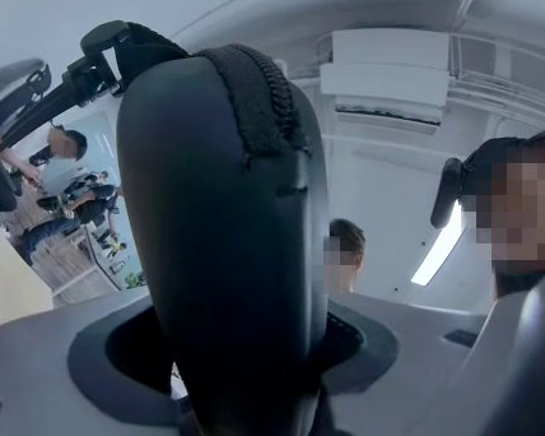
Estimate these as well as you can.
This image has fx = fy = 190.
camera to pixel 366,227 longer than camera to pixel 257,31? Yep.
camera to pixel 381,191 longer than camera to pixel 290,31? Yep.
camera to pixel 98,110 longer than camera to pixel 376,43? Yep.
